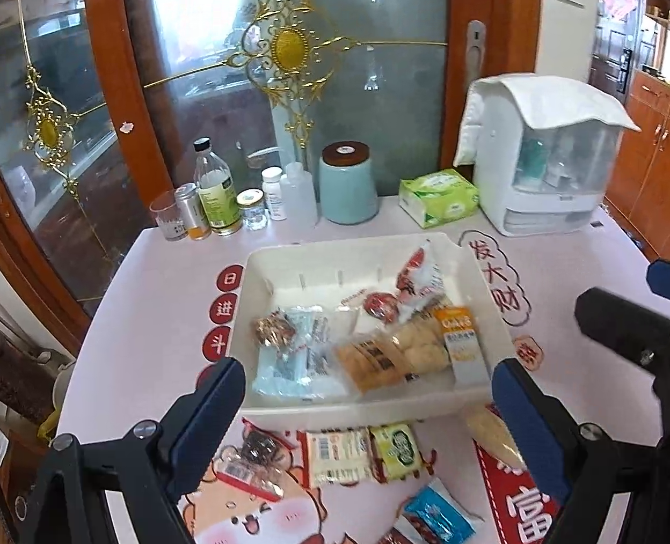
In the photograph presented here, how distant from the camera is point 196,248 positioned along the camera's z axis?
2.098 feet

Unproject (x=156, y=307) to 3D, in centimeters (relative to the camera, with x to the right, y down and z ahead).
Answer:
(-32.5, 6.4, 53.5)

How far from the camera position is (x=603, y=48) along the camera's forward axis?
1625 millimetres

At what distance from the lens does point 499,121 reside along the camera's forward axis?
0.462 meters

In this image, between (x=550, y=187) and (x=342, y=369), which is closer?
(x=342, y=369)

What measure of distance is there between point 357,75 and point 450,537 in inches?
28.36

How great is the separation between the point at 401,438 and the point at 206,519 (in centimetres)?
25.6

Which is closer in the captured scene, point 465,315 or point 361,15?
point 465,315

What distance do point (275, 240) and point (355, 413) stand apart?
1.300ft

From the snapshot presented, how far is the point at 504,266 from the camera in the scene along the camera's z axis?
517 mm

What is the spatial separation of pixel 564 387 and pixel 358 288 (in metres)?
0.345

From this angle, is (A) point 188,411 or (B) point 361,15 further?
(B) point 361,15

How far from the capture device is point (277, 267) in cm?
49.4

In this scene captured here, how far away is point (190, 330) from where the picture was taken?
490 millimetres

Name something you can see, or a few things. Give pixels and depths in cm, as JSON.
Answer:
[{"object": "tablecloth", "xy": [151, 284], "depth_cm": 57.9}, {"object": "orange oat bar", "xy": [460, 346], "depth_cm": 38.7}, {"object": "white tray", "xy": [281, 262], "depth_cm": 48.7}, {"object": "red-white pouch", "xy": [420, 276], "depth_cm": 41.4}]

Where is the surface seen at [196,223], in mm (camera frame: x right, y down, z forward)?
(-285, -98, 632)

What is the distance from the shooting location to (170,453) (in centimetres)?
6.6

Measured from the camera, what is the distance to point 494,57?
0.489 metres
